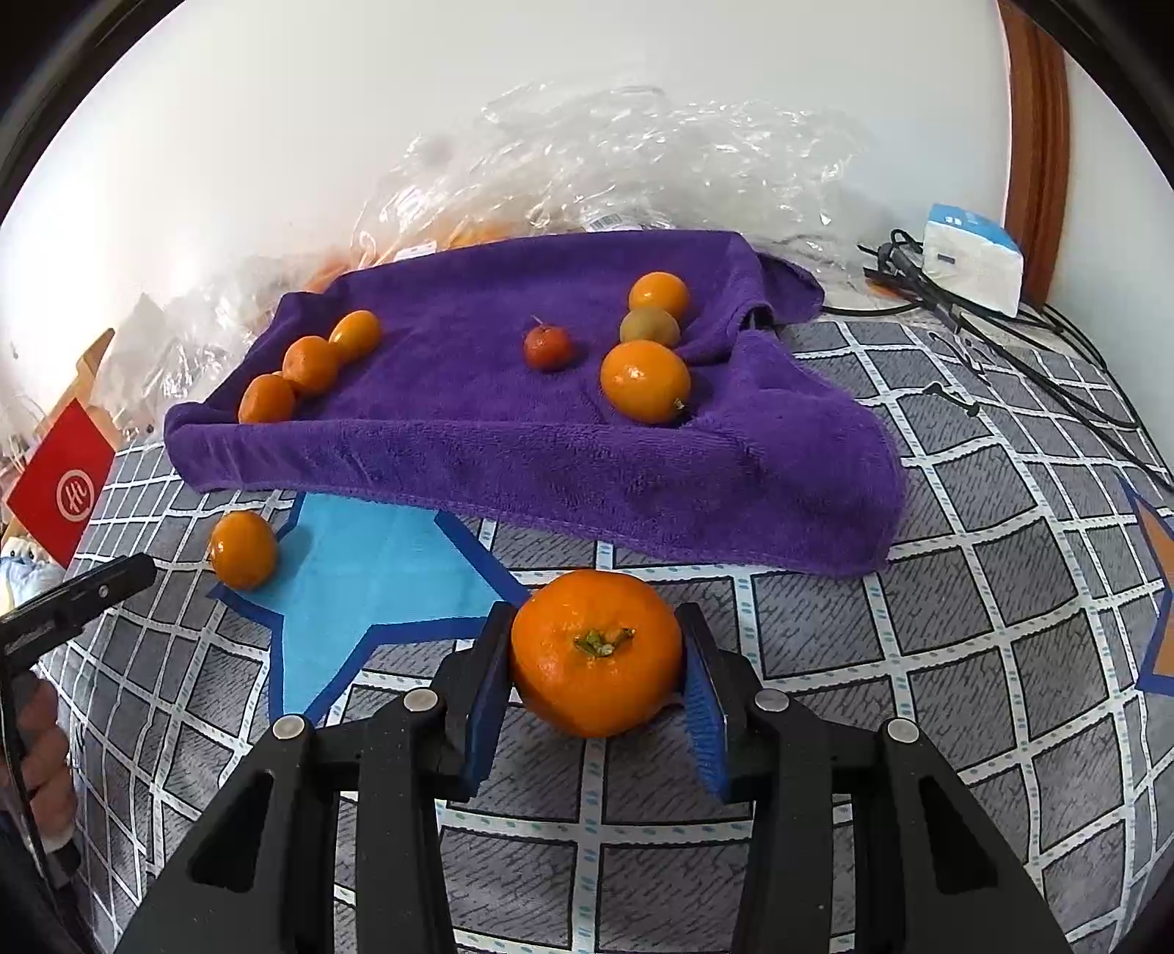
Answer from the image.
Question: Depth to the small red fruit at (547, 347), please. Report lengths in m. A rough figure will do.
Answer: 0.20

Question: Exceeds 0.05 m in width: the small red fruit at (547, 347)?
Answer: no

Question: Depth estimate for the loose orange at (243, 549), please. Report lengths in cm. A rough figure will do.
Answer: 14

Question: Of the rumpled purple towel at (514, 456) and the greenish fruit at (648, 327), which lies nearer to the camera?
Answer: rumpled purple towel

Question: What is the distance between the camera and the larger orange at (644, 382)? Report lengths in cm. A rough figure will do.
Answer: 16

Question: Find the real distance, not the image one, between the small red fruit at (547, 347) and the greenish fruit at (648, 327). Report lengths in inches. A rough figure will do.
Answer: 2

